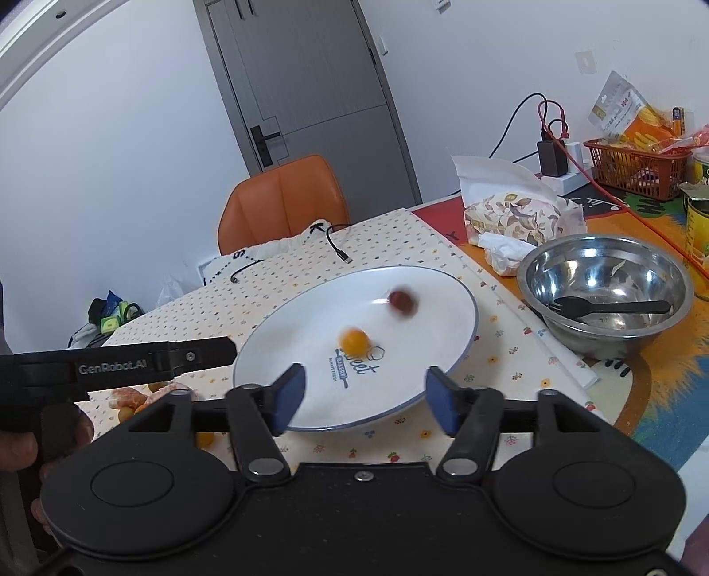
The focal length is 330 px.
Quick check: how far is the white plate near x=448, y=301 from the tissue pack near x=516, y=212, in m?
0.151
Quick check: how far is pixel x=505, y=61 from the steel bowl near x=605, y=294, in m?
0.843
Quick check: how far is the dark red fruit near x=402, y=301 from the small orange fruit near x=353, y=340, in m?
0.063
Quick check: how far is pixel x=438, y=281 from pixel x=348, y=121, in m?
1.646
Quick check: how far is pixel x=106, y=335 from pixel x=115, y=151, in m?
1.090
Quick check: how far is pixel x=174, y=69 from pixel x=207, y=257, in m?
1.134
